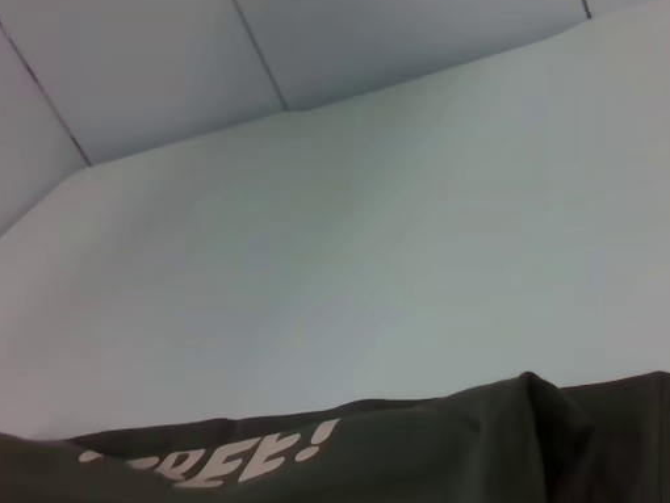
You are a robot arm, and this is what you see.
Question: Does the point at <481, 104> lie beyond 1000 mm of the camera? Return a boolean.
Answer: False

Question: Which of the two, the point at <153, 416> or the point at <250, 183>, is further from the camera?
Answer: point at <250, 183>

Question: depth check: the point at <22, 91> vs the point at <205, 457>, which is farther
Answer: point at <22, 91>

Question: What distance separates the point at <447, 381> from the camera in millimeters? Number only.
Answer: 460

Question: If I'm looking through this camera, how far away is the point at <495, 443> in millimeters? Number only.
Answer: 331

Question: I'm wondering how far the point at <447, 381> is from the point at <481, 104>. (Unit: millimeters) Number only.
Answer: 410

